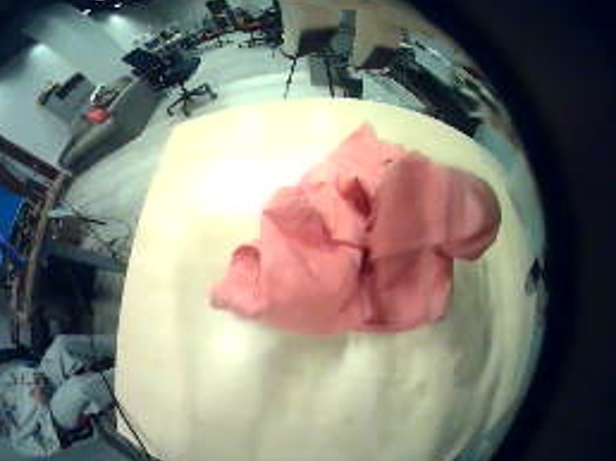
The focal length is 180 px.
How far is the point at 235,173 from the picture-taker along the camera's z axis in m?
0.29

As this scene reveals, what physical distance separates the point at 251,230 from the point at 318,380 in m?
0.21

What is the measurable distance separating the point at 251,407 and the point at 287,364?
76 millimetres

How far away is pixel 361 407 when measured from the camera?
0.16 m

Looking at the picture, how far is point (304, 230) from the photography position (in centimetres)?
15.7

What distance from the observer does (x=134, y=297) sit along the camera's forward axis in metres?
0.18

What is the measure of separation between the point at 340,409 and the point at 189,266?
285 mm

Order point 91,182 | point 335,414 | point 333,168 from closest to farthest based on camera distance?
point 335,414, point 333,168, point 91,182

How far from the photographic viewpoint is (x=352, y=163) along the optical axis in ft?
0.91

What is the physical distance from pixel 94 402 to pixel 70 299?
138.8cm

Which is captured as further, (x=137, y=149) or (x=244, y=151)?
(x=137, y=149)

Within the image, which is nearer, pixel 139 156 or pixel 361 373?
pixel 361 373

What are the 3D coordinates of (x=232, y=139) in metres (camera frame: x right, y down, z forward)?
(-0.131, -0.187, 0.325)

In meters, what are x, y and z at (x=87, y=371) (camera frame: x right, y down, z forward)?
(-1.004, 0.671, 0.208)

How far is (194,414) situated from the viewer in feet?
0.41

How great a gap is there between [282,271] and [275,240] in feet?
0.08

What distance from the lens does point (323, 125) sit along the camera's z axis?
0.34 meters

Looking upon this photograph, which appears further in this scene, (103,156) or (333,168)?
(103,156)

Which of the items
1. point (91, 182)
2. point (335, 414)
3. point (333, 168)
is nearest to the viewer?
point (335, 414)

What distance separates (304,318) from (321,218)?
0.09m

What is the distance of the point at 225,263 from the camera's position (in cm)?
22.0

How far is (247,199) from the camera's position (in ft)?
0.87

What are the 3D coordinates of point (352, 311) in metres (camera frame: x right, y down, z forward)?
(0.047, 0.075, 0.171)
